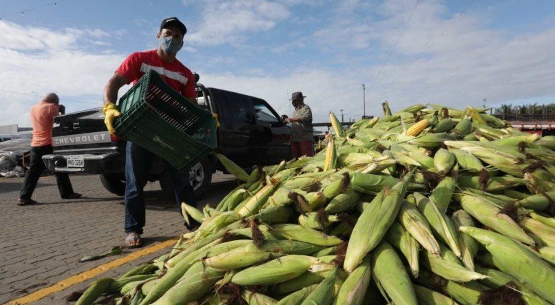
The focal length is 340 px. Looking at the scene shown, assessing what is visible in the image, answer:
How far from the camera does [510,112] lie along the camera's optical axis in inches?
1081

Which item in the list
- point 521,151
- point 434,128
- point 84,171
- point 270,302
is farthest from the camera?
point 84,171

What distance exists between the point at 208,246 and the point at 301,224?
589mm

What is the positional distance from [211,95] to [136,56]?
9.45 ft

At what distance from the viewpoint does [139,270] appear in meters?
2.53

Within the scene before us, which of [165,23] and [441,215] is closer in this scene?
[441,215]

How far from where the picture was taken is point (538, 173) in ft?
8.14

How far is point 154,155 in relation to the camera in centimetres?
387

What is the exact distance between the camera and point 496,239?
176 cm

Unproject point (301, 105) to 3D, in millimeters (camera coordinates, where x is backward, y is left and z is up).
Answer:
(-8055, -581, 1113)

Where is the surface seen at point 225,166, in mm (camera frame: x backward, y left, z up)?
(-3477, 533, -141)

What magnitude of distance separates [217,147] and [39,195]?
14.7ft

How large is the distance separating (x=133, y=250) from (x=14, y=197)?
5.60 metres

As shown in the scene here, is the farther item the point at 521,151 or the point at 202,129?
the point at 202,129

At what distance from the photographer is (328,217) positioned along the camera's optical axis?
6.70 ft

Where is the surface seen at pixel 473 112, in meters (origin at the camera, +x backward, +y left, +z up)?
(-3.98, -2.30, 0.47)

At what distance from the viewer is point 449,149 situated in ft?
9.49

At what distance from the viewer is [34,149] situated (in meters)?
6.54

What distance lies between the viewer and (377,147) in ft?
10.2

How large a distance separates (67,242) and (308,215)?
3.23 m

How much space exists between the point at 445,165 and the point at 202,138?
2.49 meters

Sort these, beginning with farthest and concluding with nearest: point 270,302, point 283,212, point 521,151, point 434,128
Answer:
1. point 434,128
2. point 521,151
3. point 283,212
4. point 270,302
